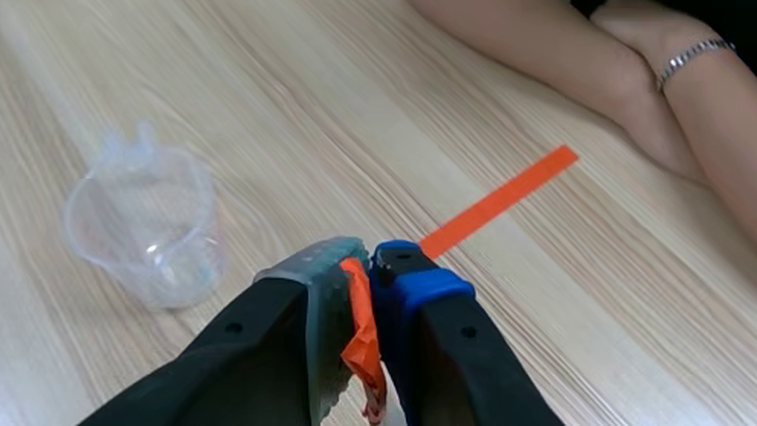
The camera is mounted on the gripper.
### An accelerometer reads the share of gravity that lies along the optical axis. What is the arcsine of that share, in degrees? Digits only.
58

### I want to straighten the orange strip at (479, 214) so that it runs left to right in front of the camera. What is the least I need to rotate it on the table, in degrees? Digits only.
36

